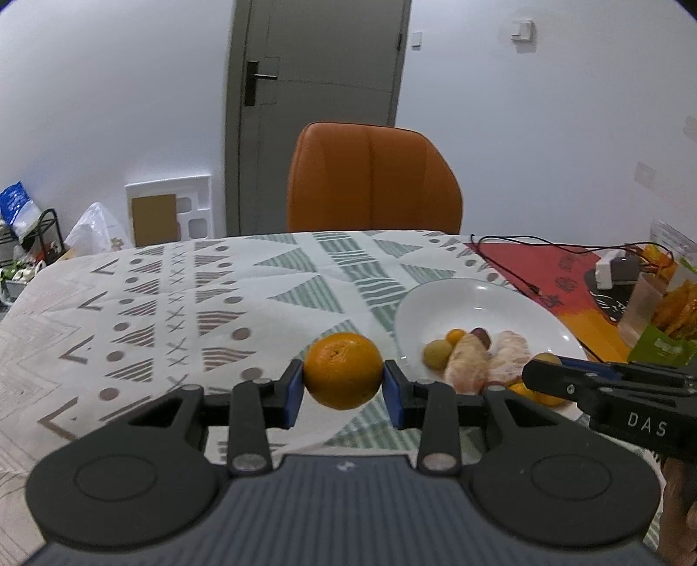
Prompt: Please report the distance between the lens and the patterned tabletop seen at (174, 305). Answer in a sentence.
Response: The distance between the lens and the patterned tabletop seen at (174, 305) is 0.308 m.

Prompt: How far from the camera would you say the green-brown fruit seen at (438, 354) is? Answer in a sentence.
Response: The estimated depth of the green-brown fruit seen at (438, 354) from the camera is 0.267 m.

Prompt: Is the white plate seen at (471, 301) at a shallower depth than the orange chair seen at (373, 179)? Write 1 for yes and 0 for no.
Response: 1

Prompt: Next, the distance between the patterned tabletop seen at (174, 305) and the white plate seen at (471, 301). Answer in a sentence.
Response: Between the patterned tabletop seen at (174, 305) and the white plate seen at (471, 301), the distance is 0.321 m.

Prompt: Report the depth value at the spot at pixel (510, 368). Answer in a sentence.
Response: The spot at pixel (510, 368) sits 0.262 m from the camera.

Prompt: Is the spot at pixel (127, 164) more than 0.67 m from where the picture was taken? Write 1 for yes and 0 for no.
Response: 1

